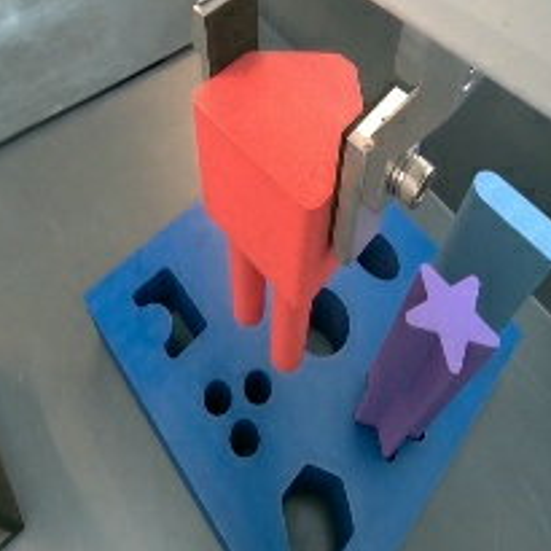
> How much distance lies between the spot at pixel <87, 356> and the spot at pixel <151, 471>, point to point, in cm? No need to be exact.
As the crow flies, the spot at pixel <87, 356> to the spot at pixel <151, 471> is 9 cm.
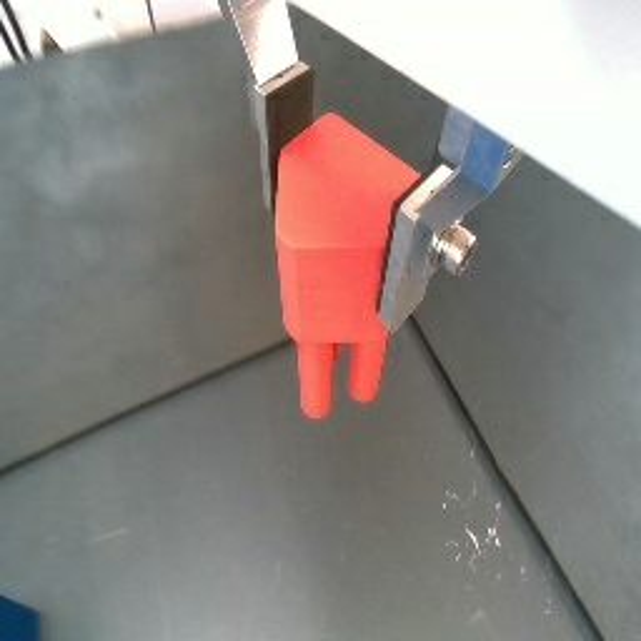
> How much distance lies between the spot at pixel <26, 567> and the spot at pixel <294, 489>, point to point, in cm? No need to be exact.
As the crow flies, the spot at pixel <26, 567> to the spot at pixel <294, 489> is 19 cm.
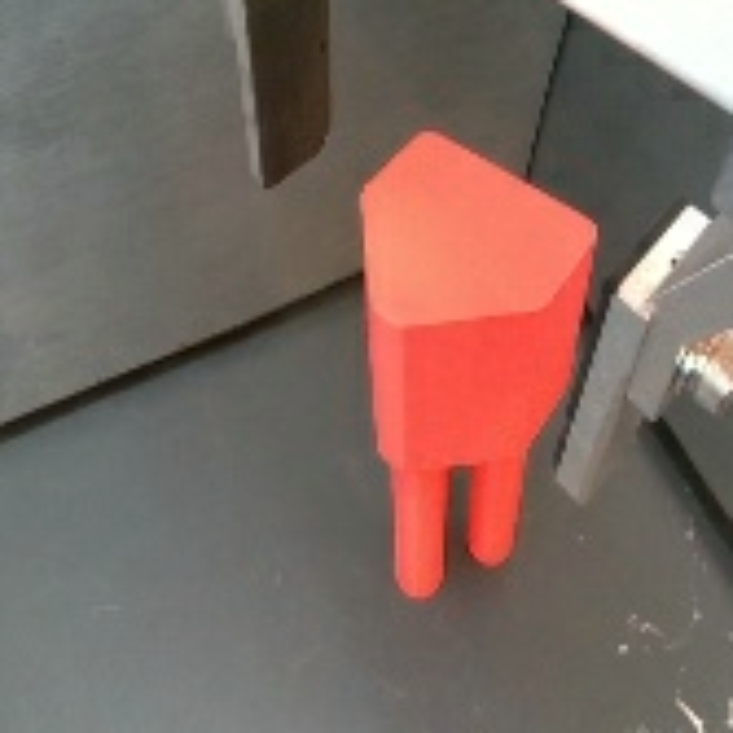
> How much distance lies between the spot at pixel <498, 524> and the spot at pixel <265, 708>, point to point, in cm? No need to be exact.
As the crow flies, the spot at pixel <498, 524> to the spot at pixel <265, 708> is 8 cm.
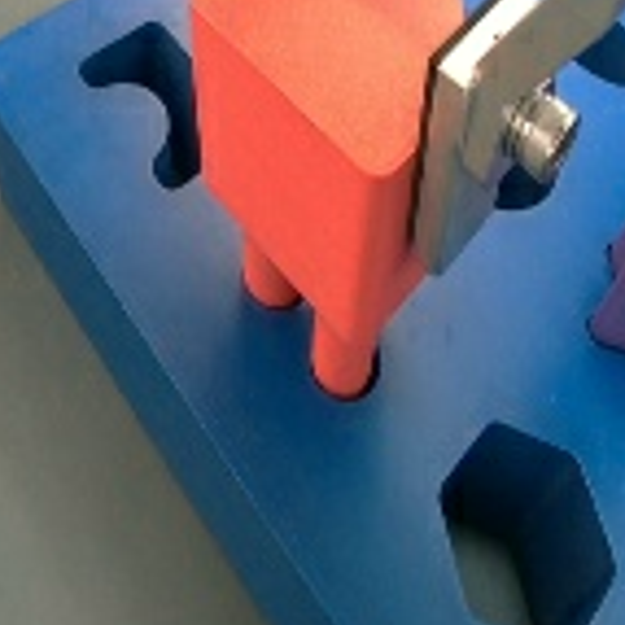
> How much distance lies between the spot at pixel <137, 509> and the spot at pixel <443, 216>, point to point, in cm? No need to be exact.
As the crow flies, the spot at pixel <137, 509> to the spot at pixel <443, 216> is 13 cm.
